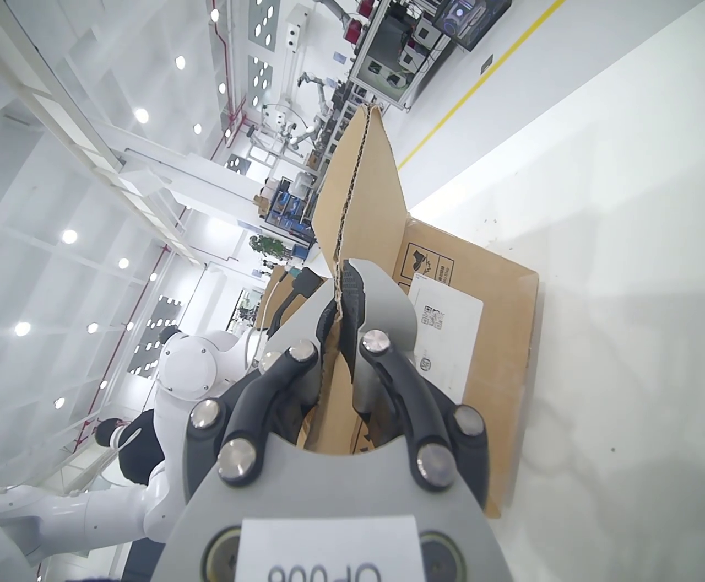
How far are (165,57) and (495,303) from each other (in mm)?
7860

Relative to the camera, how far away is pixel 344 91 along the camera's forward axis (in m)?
5.107

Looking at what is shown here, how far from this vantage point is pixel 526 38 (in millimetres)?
1528

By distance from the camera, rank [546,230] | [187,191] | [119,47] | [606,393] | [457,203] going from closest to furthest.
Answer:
[606,393]
[546,230]
[457,203]
[119,47]
[187,191]

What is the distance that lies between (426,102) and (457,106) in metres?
0.930

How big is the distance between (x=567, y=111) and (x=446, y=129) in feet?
7.297

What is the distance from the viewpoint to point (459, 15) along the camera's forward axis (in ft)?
6.794

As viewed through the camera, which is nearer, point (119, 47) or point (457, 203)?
point (457, 203)

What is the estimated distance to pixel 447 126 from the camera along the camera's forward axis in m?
2.188

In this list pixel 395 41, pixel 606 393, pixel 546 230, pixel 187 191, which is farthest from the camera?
pixel 187 191

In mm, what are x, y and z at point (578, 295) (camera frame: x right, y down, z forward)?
(222, 14, 239)

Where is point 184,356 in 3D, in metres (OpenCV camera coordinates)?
(-0.194, 0.092, 0.314)

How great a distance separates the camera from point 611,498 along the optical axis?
0.528 feet

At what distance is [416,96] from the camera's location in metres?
3.292

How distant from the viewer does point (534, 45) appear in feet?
4.696

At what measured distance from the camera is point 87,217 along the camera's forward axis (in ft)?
18.050

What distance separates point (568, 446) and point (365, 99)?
6.188 meters

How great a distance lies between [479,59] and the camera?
6.689 ft

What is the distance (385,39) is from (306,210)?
341.4cm

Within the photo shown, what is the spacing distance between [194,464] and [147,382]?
9.513 meters

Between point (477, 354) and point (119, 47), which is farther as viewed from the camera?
point (119, 47)

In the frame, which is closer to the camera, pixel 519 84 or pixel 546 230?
pixel 546 230

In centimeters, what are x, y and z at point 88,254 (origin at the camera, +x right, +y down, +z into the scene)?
(-592.9, -58.6, 581.1)
